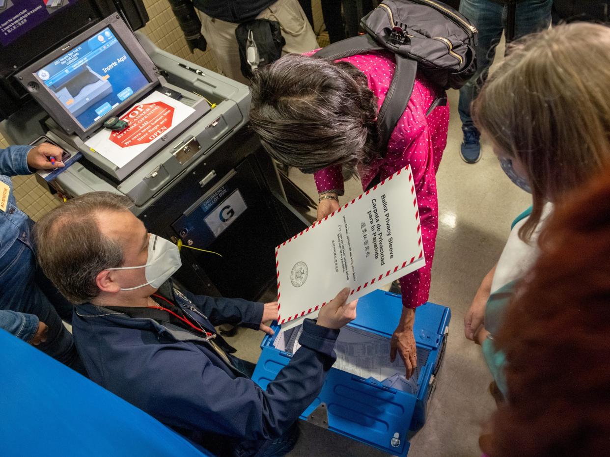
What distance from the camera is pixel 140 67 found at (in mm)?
1706

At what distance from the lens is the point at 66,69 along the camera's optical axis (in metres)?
1.54

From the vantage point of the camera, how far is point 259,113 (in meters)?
1.19

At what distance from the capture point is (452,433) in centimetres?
189

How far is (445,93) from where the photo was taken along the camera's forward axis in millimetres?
1430

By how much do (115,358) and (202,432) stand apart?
1.15ft

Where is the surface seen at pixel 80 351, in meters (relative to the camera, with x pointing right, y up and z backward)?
(-0.63, -0.34, -1.17)

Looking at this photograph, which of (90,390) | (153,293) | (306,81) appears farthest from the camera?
(153,293)

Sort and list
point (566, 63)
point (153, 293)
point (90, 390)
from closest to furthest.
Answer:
point (90, 390), point (566, 63), point (153, 293)

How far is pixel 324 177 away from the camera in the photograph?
64.2 inches

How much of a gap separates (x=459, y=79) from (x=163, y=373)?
1225 millimetres

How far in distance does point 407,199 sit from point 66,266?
3.09 ft

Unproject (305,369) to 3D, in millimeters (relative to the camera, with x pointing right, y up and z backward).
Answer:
(1, -397, -1187)

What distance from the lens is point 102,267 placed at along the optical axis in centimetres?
119

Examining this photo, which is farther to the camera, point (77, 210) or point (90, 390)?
point (77, 210)

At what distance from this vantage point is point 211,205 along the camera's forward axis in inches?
72.2

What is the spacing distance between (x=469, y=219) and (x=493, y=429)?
2.17 m

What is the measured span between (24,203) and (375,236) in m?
2.33

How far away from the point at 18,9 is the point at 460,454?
2416 mm

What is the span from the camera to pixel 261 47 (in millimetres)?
2180

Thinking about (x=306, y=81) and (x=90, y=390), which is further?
(x=306, y=81)

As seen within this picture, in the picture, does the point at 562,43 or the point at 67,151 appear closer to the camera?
the point at 562,43

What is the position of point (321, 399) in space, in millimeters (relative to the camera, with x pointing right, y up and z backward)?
(64, -649, -1600)
